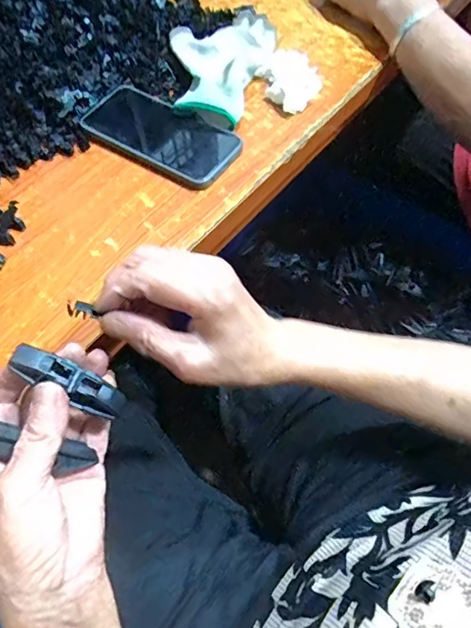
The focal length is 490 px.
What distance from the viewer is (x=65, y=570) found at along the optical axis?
269 mm

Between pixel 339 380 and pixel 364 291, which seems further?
pixel 364 291

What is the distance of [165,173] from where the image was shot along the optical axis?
0.485 meters

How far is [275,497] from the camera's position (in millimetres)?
437

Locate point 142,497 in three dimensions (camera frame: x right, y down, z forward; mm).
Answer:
(-82, 162, 432)

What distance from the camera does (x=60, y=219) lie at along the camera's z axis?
0.463 meters

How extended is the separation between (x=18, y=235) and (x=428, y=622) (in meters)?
0.425

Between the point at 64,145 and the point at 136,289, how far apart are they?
0.300 meters

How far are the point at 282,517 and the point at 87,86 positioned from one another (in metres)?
0.482

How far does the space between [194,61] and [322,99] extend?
147mm

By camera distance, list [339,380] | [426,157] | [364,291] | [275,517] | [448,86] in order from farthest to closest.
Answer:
[364,291] → [426,157] → [448,86] → [275,517] → [339,380]

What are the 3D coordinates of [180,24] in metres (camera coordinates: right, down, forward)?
(-0.068, -0.358, 0.604)

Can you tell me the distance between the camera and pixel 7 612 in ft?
0.834

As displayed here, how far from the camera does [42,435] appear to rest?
0.273m

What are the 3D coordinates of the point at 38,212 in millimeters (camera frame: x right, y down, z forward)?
(-188, -96, 467)

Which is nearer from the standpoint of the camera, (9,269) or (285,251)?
(9,269)

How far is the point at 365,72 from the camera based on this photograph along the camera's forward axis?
1.868 feet

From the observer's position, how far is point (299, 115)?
528 millimetres

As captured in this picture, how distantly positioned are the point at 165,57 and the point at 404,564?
563 mm

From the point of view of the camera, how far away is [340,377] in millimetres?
337

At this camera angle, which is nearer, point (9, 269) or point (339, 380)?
point (339, 380)

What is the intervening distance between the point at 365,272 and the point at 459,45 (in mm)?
426

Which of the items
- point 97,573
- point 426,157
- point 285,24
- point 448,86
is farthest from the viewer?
point 426,157
